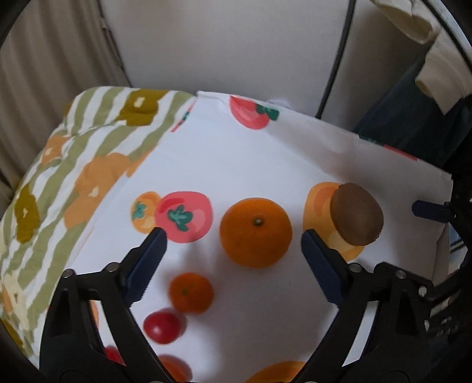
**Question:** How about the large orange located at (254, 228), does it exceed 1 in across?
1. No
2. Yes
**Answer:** 2.

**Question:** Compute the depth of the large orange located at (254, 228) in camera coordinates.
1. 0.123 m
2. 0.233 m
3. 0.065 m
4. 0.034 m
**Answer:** 1.

